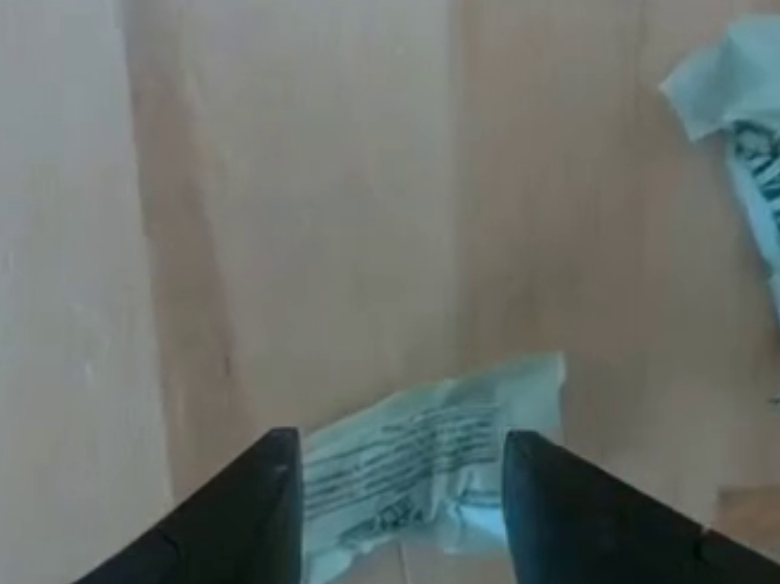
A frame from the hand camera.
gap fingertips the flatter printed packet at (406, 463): 14 mm
